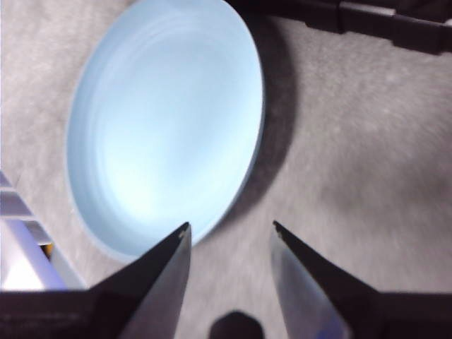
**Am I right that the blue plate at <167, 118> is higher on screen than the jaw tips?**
yes

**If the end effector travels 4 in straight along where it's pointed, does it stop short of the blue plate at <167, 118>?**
yes

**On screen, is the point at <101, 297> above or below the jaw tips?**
below

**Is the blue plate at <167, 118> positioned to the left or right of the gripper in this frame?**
left

